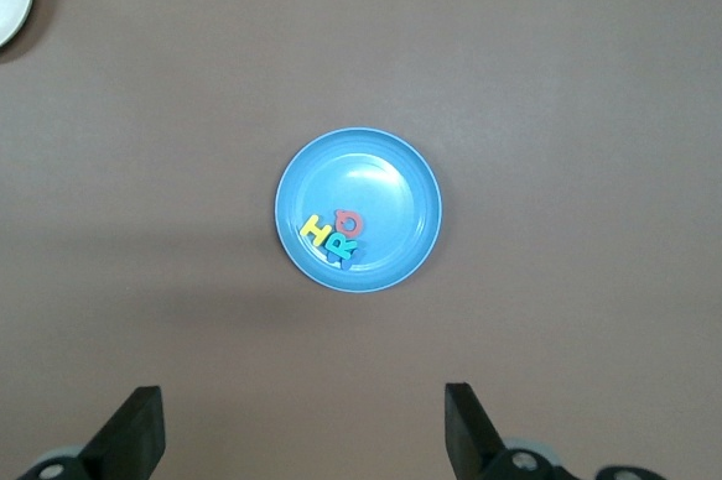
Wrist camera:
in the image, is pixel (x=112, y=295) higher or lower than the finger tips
Higher

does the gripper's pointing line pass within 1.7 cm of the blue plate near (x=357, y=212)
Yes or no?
No

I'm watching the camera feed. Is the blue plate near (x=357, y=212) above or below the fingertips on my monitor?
Above

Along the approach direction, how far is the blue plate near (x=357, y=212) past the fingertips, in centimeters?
Approximately 42.9 cm

